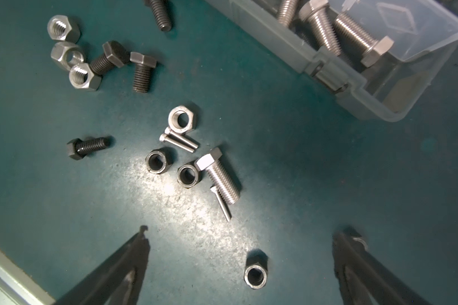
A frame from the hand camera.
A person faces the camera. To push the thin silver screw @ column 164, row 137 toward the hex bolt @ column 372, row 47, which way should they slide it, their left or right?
left

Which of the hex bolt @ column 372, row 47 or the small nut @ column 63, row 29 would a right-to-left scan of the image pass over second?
the small nut

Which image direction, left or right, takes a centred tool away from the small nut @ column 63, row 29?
right

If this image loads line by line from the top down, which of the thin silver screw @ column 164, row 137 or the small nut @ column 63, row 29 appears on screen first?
the small nut

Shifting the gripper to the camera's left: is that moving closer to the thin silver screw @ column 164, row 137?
yes

